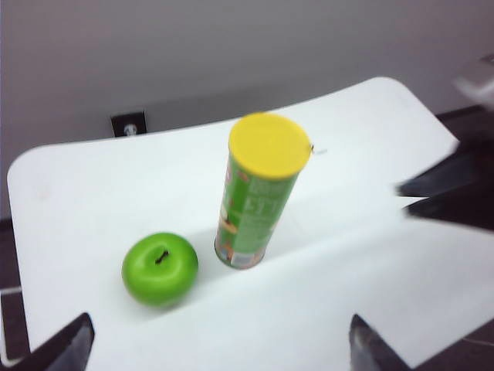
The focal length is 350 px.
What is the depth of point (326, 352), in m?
0.403
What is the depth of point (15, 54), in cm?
71.9
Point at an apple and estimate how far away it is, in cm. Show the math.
Pixel: (159, 268)
Edge pixels: (135, 244), (185, 294)
Apparent span = √((185 - 135)² + (294 - 244)²) = 71 px
Real span ≈ 7.5 cm
Depth = focal length × real span / apparent span = 350 × 7.5 / 71 = 37.0 cm
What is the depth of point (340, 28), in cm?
102.5
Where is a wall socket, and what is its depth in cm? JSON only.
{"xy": [129, 124], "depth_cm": 99.5}
